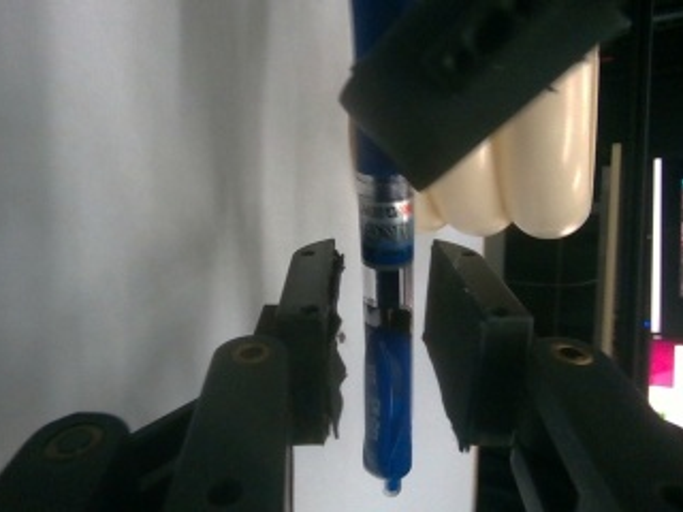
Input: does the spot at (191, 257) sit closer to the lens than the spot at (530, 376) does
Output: no
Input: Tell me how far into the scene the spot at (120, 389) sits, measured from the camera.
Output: 4.7 in
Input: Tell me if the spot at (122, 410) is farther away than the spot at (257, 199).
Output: no
